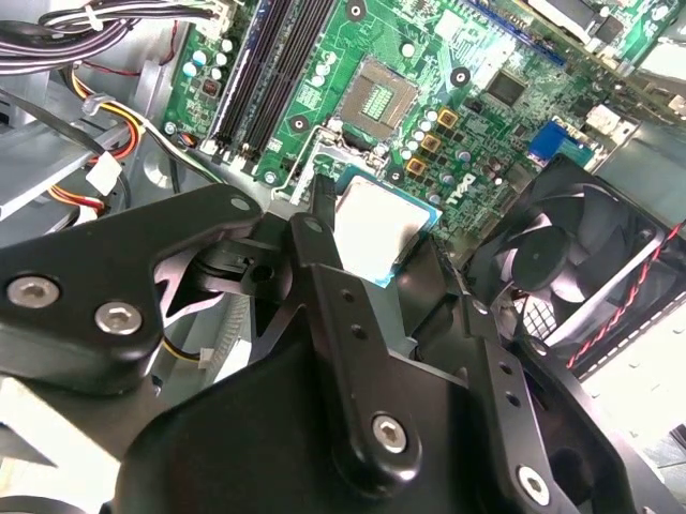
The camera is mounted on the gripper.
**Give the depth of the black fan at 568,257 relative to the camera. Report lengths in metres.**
0.202 m or so.

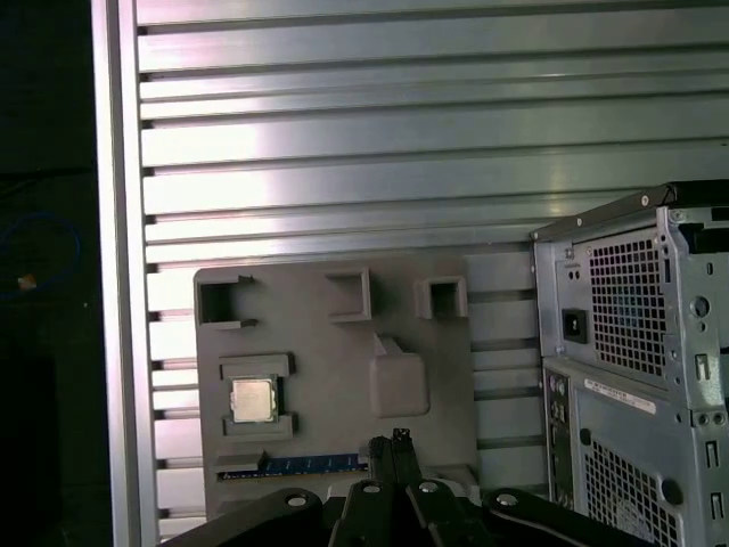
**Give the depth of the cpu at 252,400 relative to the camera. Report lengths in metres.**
0.346 m or so.

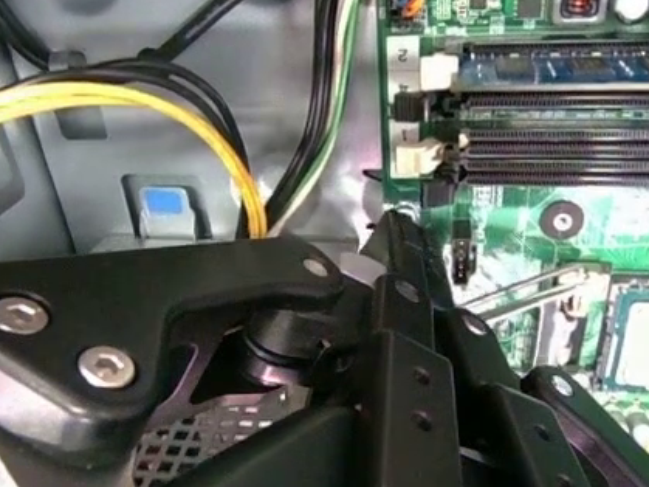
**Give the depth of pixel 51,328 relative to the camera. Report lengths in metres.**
0.073 m or so.

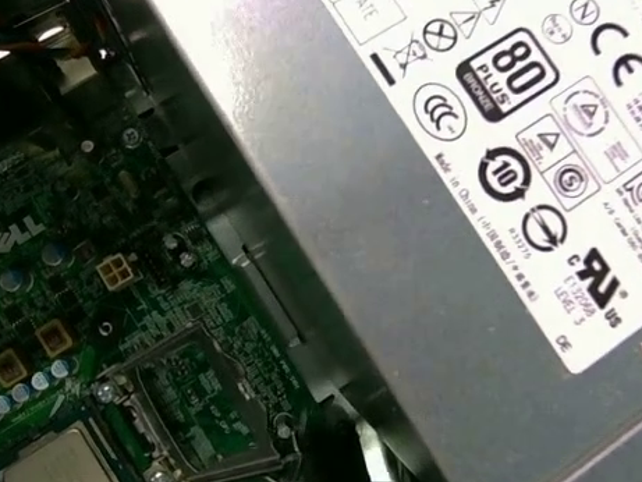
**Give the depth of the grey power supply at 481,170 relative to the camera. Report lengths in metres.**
0.069 m or so.

